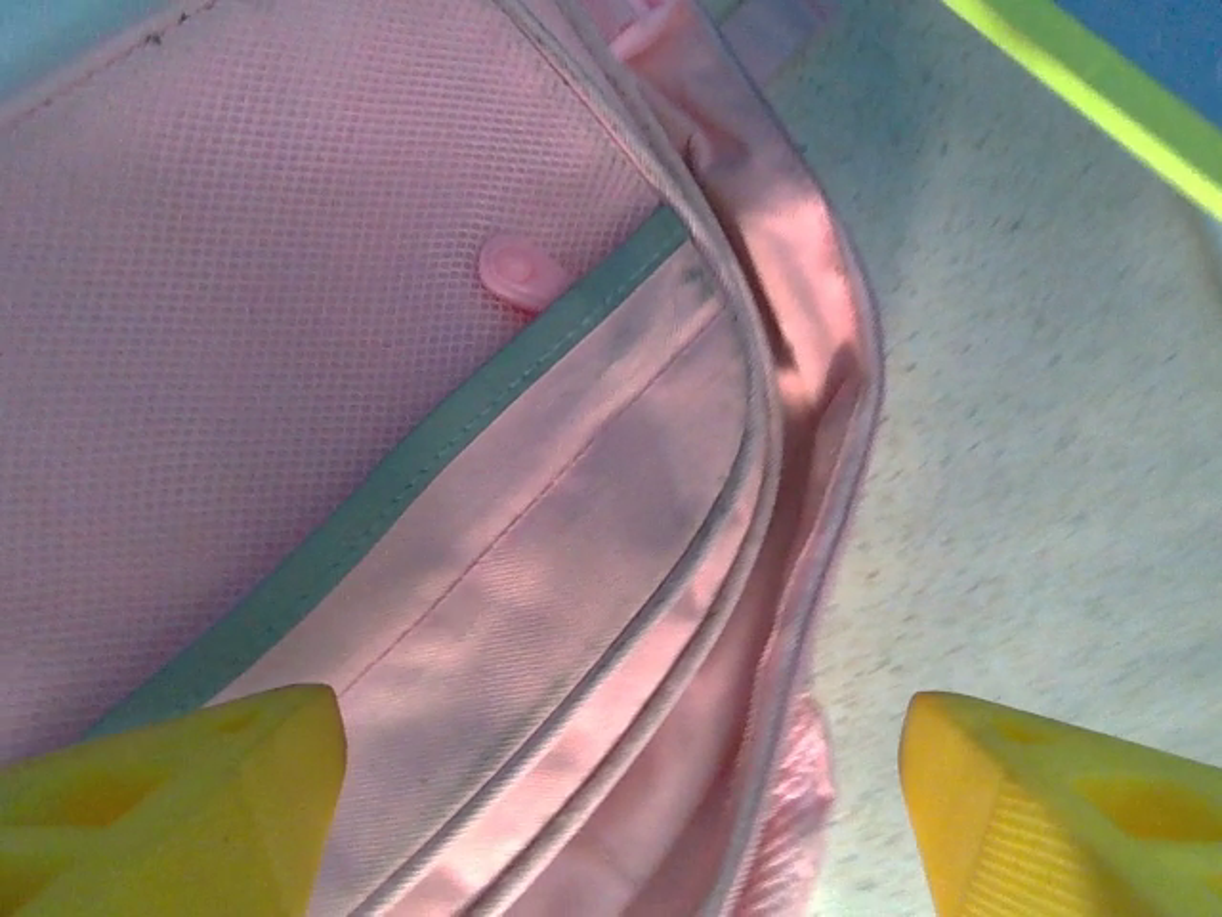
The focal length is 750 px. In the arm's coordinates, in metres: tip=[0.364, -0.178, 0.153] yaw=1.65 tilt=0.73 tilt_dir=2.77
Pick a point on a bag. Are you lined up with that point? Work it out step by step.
Bag: at (443, 383)
Where the gripper would land, going straight down: (516, 678)
Error right in the picture ≈ -0.018 m
Error up in the picture ≈ 0.057 m
Picture right, in the arm's axes = (cos(yaw), sin(yaw)) = (cos(1.65), sin(1.65)) = (-0.079, 0.997)
Picture up, in the arm's axes = (-sin(yaw), cos(yaw)) = (-0.997, -0.079)
Move = error right × picture right + error up × picture up = -0.018 × (-0.079, 0.997) + 0.057 × (-0.997, -0.079) = (-0.055, -0.022) m
Target = tip + move = (0.364, -0.178) + (-0.055, -0.022) = (0.309, -0.200) m
Distance to move = √((-0.055)² + (-0.022)²) = 0.059 m
Lined up (within 0.02 m)? 0.059 ≥ 0.02, so no
